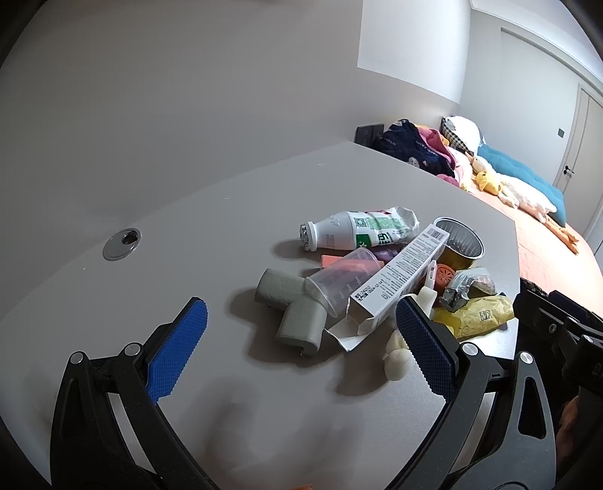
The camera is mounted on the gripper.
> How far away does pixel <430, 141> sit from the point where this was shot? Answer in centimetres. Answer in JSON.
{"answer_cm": 63.4}
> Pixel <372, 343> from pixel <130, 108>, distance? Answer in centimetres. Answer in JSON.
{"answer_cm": 38.4}
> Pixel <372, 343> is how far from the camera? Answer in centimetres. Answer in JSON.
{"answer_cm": 18.3}
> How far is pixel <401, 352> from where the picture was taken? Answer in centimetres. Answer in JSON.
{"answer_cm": 14.6}
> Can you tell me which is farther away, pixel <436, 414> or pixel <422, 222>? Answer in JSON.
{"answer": "pixel <422, 222>"}
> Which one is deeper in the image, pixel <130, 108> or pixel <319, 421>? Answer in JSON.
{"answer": "pixel <130, 108>"}
